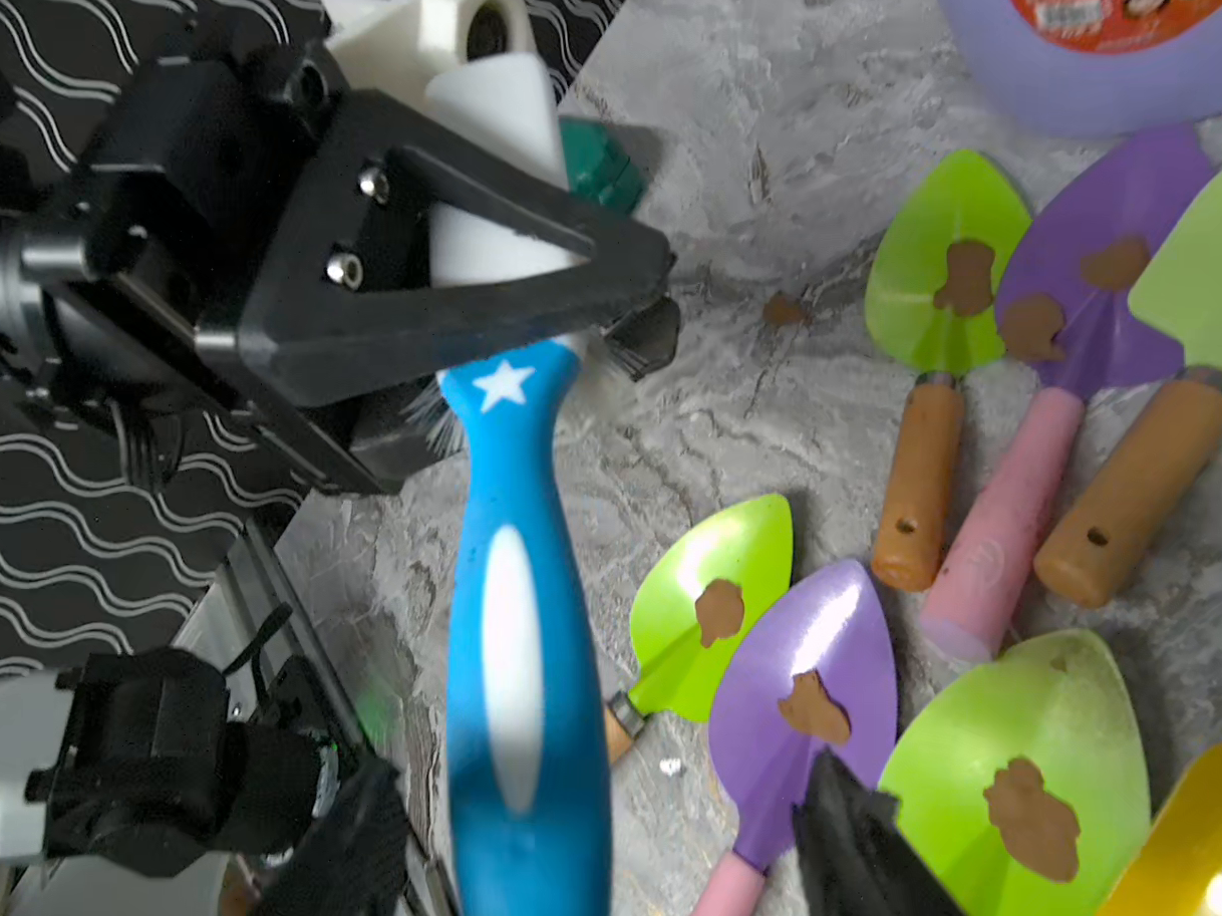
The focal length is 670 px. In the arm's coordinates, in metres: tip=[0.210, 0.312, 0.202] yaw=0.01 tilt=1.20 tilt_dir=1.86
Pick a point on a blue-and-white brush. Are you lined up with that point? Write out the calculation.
Blue-and-white brush: at (519, 620)
Where the gripper would land if it went straight down: (637, 805)
Error right in the image ≈ -0.010 m
Error up in the image ≈ 0.021 m
Image right, in the arm's axes = (cos(yaw), sin(yaw)) = (cos(0.01), sin(0.01)) = (1.000, 0.010)
Image up, in the arm's axes = (-sin(yaw), cos(yaw)) = (-0.010, 1.000)
Move = error right · image right + error up · image up = -0.010 · (1.000, 0.010) + 0.021 · (-0.010, 1.000) = (-0.010, 0.021) m
Target = tip + move = (0.210, 0.312) + (-0.010, 0.021) = (0.200, 0.333) m
Length of the move = √((-0.010)² + 0.021²) = 0.023 m
Lined up (within 0.02 m)? 0.023 ≥ 0.02, so no
